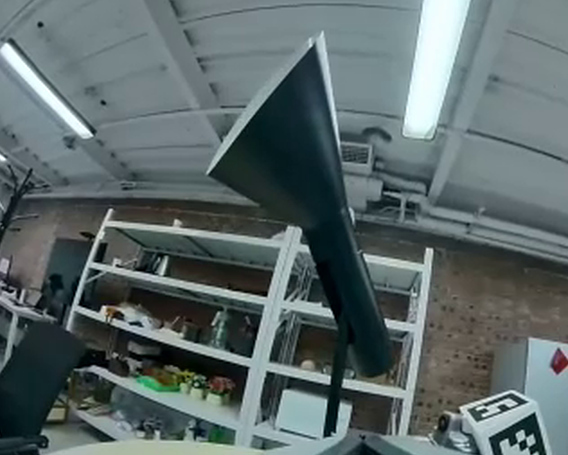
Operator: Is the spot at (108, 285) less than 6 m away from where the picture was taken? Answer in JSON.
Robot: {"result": true}
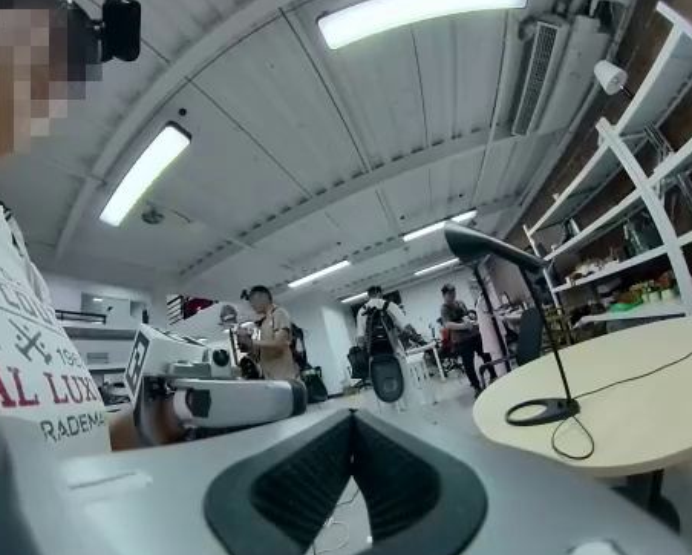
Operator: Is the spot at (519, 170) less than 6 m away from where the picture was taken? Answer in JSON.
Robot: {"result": true}
